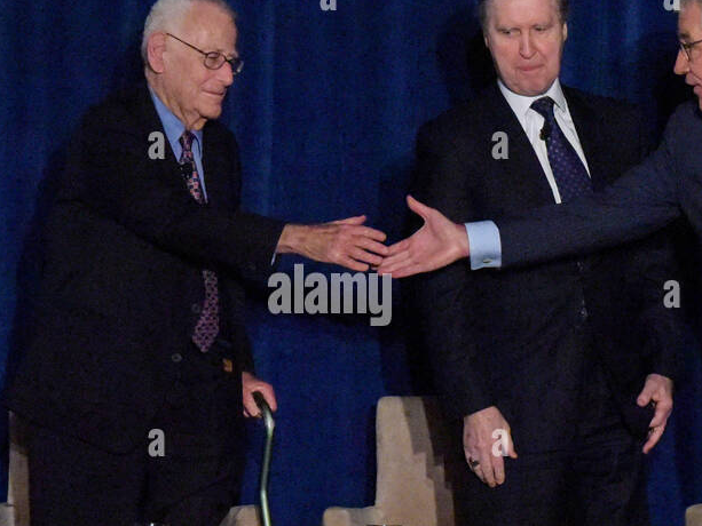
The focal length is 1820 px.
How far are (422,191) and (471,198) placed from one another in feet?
0.42

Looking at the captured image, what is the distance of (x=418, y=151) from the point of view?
159 inches

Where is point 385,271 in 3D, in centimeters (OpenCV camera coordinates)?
(7, 2, 370)

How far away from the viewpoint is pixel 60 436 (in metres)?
3.76

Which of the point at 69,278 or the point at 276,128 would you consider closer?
the point at 69,278

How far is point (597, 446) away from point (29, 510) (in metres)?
1.35

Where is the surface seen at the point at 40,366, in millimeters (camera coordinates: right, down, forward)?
(-649, 217, 3789)

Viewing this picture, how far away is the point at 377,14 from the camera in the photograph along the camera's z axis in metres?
4.70

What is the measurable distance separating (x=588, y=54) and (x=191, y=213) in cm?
133

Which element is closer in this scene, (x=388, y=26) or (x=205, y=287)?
(x=205, y=287)

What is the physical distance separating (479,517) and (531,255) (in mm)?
555

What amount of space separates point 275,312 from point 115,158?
951 millimetres

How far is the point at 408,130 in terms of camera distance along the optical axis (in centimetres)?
468

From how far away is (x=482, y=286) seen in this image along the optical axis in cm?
387

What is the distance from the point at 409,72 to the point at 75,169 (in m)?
1.11

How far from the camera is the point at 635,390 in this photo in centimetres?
380

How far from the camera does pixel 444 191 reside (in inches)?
154

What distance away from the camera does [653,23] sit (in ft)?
15.3

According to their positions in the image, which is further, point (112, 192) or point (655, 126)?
point (655, 126)

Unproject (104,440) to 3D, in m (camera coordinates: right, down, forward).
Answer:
(-0.51, 0.37, 3.74)

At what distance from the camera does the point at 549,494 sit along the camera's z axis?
3733 millimetres
